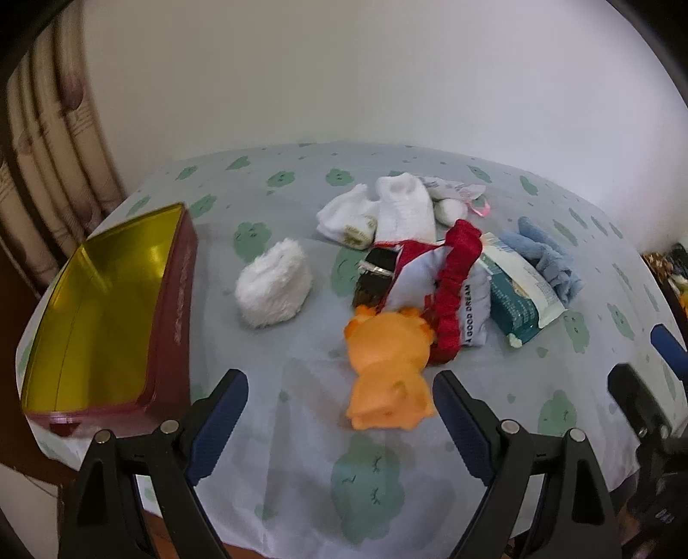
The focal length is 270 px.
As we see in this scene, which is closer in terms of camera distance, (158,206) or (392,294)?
(392,294)

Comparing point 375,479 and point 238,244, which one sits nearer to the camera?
point 375,479

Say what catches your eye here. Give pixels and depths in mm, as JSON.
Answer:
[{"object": "teal-and-white packet", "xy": [516, 293], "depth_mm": 208}, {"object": "orange soft toy", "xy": [387, 370], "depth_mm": 143}, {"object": "red scrunchie", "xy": [454, 297], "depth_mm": 191}, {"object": "folded blue towel", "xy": [546, 254], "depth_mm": 217}, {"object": "bed", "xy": [301, 357], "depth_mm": 191}, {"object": "white fluffy roll", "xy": [274, 289], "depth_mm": 185}]

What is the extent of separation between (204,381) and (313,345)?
0.089 m

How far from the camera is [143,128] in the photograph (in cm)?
43.6

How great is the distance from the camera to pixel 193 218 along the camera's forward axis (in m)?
0.323

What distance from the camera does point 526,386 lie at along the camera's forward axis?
0.169m

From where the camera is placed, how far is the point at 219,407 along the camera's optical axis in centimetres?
7.8

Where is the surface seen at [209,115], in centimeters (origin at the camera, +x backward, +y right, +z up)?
(-43.9, -29.5, 40.6)

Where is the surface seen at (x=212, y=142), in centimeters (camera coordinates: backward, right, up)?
(-49.2, -30.0, 35.9)

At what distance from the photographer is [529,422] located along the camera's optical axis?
14.9cm

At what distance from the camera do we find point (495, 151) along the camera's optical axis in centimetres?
42.5

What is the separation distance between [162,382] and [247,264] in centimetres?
15.5

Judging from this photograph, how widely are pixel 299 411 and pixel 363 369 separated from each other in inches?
2.11

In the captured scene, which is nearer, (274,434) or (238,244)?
(274,434)

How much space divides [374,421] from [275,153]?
50.4cm

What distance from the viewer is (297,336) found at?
0.203 meters

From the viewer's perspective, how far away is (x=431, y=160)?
444 mm
